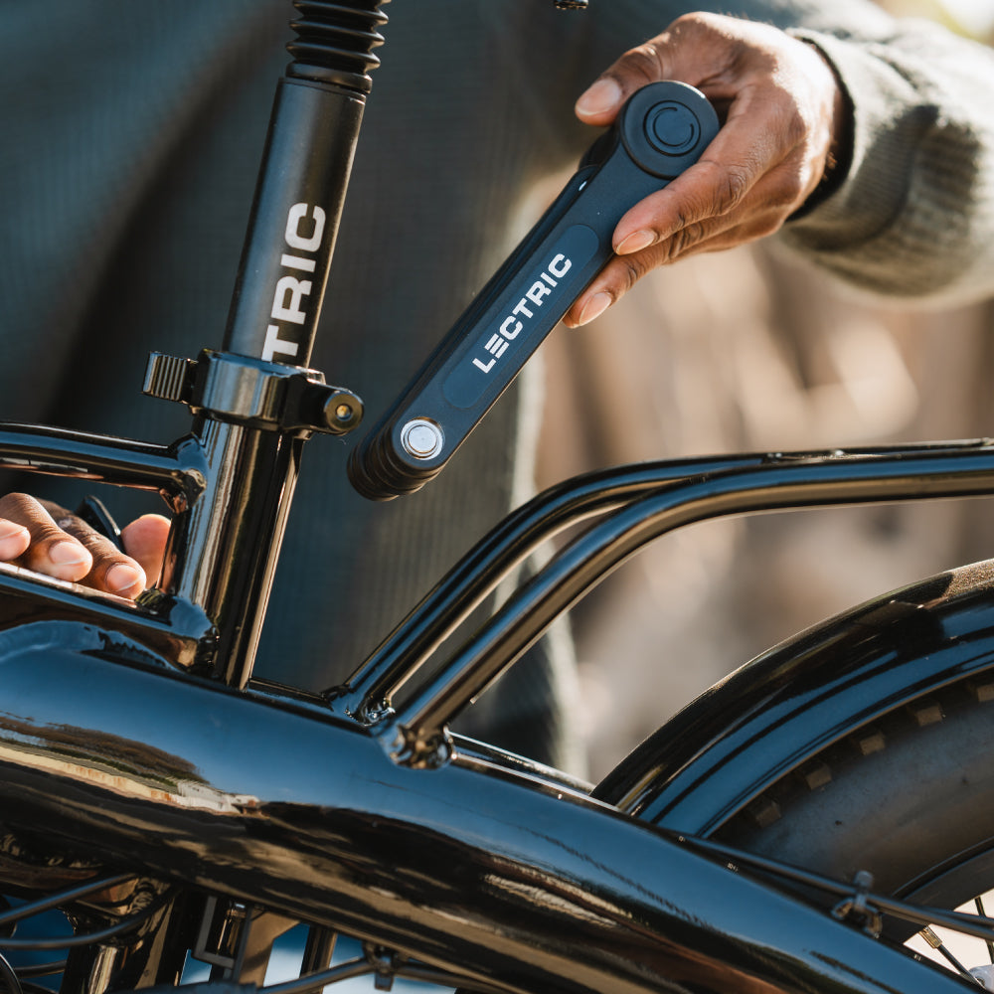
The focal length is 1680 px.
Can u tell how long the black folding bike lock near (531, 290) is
About 195 mm.

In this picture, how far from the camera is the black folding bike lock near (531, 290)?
About 626 mm.

